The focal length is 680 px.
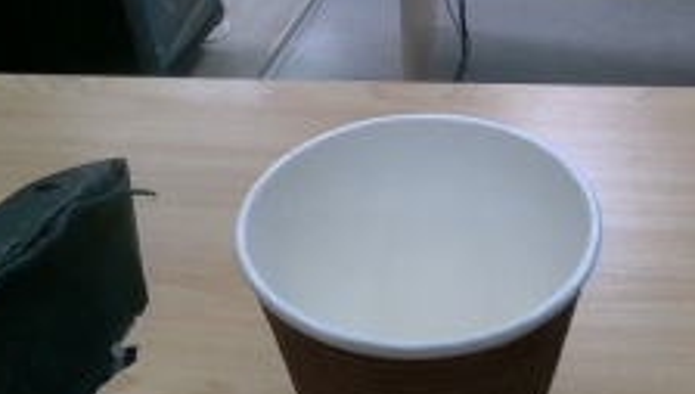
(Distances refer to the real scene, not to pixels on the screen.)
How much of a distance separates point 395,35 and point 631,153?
1.80 meters

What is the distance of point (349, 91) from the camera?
44.5 centimetres

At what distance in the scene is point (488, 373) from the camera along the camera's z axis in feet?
0.47

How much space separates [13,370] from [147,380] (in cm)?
21.4

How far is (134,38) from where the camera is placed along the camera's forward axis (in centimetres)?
155.3

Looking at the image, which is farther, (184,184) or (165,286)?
(184,184)

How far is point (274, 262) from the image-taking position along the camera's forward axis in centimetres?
17.5

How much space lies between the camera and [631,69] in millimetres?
1810

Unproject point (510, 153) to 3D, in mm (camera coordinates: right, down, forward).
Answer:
(46, -12, 187)

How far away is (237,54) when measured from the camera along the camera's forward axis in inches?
81.17

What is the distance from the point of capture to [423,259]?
204mm

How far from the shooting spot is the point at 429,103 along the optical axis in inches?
16.60

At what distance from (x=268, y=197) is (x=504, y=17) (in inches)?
83.62

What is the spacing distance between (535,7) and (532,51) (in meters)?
0.34

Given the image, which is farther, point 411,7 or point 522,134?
point 411,7

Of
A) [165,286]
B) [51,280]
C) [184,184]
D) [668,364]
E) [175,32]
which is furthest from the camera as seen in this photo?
[175,32]

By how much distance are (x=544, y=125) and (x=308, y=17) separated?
6.488ft

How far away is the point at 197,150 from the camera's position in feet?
1.32

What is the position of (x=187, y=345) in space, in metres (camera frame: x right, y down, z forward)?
(-0.063, 0.059, 0.283)

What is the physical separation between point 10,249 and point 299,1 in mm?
2438

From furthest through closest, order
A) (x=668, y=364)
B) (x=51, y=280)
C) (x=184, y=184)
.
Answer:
(x=184, y=184) > (x=668, y=364) > (x=51, y=280)

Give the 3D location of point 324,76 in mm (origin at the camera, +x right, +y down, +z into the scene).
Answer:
(-62, -345, 1908)

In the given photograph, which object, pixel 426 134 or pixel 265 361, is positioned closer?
pixel 426 134
